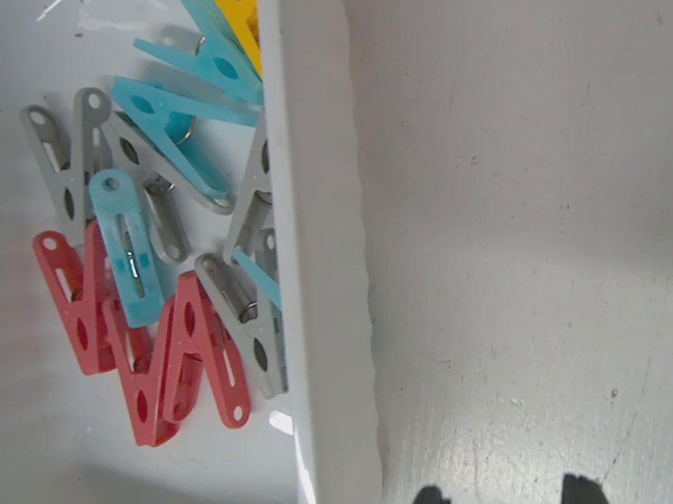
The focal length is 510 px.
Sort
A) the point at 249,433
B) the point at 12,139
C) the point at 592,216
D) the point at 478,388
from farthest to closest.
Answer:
the point at 12,139 → the point at 249,433 → the point at 478,388 → the point at 592,216

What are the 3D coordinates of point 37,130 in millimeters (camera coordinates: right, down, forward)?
(-109, -44, 218)

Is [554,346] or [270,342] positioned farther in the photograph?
[270,342]

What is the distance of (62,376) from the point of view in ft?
0.780

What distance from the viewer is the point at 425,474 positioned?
0.612 feet

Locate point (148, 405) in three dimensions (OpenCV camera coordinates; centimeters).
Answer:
(-6.7, 5.3, 21.8)

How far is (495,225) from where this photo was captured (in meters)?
0.165

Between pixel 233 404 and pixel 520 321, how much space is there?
10.7cm

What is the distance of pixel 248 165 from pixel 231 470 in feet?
0.360

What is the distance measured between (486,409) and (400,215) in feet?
0.228

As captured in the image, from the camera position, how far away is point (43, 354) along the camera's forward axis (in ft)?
0.778

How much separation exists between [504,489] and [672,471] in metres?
0.056

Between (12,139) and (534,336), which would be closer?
(534,336)

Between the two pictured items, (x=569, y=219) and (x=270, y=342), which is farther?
(x=270, y=342)

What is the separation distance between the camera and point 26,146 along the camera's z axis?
230 mm

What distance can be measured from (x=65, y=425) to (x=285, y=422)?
0.095 meters

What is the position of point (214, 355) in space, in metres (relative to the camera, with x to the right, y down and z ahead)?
(-0.040, 0.033, 0.197)

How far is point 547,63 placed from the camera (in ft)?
0.495

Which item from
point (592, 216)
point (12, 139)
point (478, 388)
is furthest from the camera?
point (12, 139)

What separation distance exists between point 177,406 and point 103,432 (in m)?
0.040

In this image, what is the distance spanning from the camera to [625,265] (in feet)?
0.493

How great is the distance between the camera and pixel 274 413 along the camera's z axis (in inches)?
8.00

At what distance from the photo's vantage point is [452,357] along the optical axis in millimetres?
177
